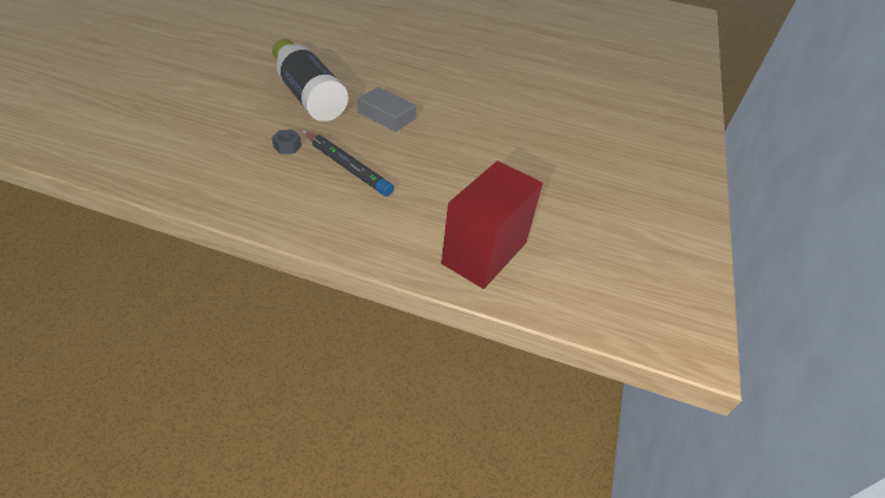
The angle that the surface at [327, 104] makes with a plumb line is 0°.
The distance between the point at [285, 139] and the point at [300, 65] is 93 mm.
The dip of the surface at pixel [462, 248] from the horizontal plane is 90°.
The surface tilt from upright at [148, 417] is 90°.
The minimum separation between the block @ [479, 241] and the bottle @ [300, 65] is 227 mm.
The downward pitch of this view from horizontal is 46°.
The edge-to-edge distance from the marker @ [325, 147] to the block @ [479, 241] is 93 mm.
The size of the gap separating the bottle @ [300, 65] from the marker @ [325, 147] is 23 mm.
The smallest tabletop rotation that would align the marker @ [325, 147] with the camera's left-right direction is 42°.
